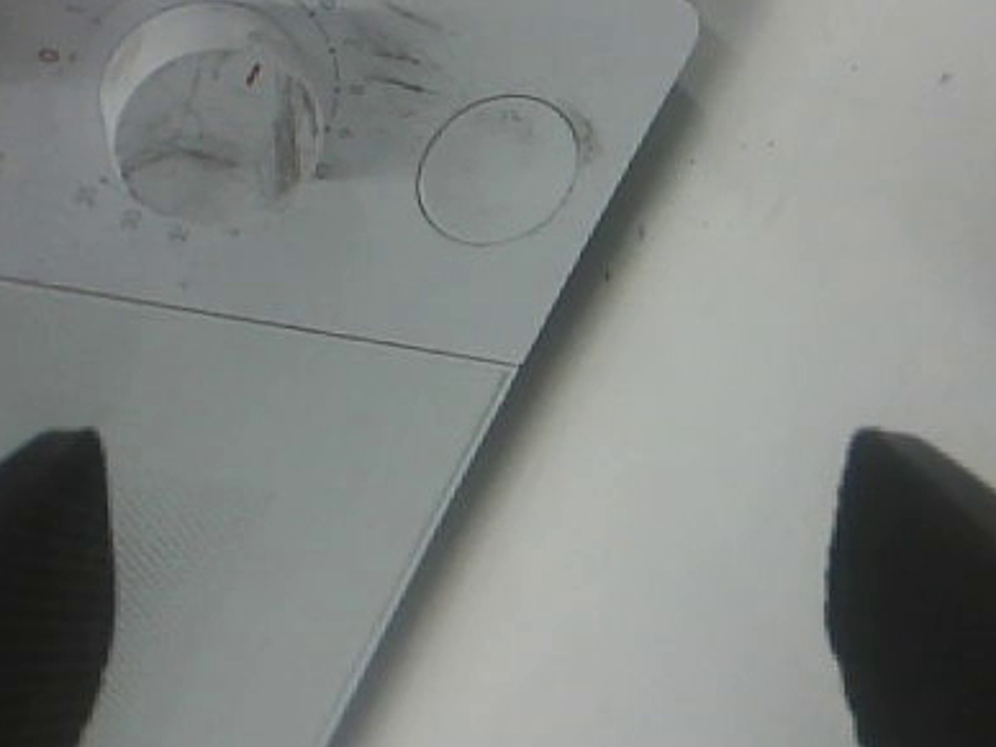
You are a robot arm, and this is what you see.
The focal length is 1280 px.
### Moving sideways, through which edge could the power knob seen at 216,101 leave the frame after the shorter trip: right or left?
Left.

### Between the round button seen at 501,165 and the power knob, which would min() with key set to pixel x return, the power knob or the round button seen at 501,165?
The power knob.

